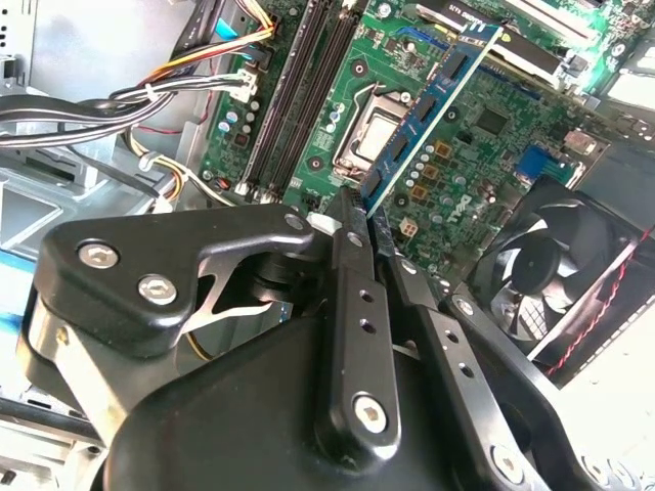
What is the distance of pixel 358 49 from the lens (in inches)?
10.74

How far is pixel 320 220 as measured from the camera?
136 mm

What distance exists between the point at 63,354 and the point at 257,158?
24.1 cm

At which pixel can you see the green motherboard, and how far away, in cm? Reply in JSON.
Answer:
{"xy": [481, 153], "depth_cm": 30.7}

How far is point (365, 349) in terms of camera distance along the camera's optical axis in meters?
0.079

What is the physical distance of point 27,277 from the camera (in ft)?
0.592

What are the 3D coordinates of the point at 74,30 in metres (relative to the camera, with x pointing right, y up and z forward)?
(-0.179, 0.150, 0.284)

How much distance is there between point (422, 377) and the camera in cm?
8.8

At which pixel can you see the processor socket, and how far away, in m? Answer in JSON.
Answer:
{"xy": [374, 134], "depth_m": 0.295}

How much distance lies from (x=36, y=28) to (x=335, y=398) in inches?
13.62

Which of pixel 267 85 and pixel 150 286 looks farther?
pixel 267 85

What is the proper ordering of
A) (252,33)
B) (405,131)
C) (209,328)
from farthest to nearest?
(209,328)
(252,33)
(405,131)

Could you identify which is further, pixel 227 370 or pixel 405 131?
pixel 405 131

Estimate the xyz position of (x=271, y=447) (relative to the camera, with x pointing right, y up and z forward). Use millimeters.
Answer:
(-8, -31, 62)

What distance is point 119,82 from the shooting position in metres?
0.299

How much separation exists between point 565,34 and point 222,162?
25.0 cm

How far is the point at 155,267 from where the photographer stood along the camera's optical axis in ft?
0.256

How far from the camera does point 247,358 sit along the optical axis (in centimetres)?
7.5

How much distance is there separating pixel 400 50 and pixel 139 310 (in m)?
0.262
